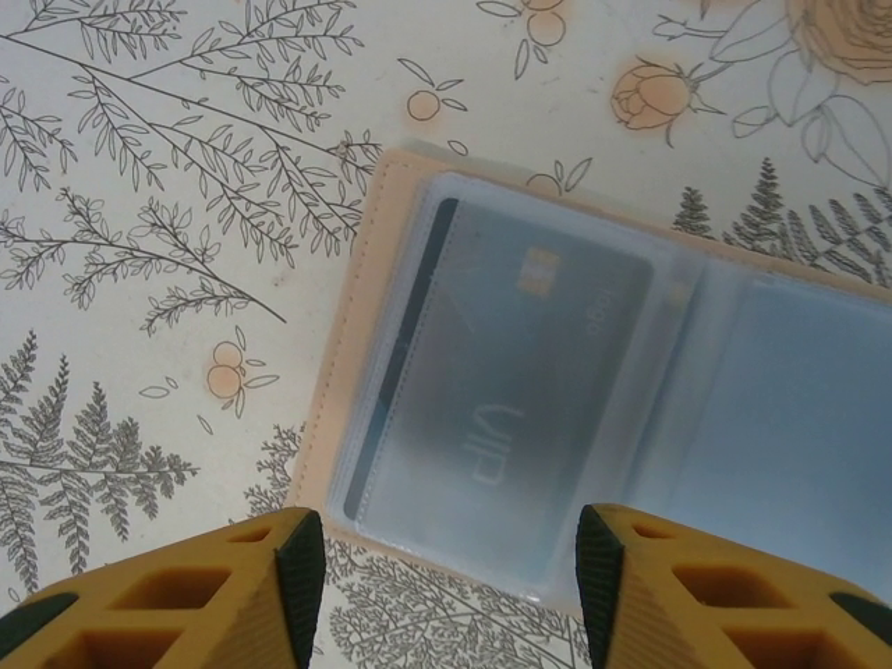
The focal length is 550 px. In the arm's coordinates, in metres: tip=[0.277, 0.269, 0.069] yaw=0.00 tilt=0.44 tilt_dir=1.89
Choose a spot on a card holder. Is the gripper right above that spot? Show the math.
Card holder: at (781, 418)
Going straight down, the gripper lands at: (478, 459)
Error right in the picture ≈ 0.074 m
Error up in the picture ≈ 0.011 m
Picture right, in the arm's axes = (cos(yaw), sin(yaw)) = (cos(0.00), sin(0.00)) = (1.000, 0.000)
Picture up, in the arm's axes = (-sin(yaw), cos(yaw)) = (0.000, 1.000)
Move = error right × picture right + error up × picture up = 0.074 × (1.000, 0.000) + 0.011 × (0.000, 1.000) = (0.074, 0.011) m
Goal = tip + move = (0.277, 0.269) + (0.074, 0.011) = (0.351, 0.280) m
Length of the move = √(0.074² + 0.011²) = 0.075 m
Lined up (within 0.02 m)? 0.075 ≥ 0.02, so no
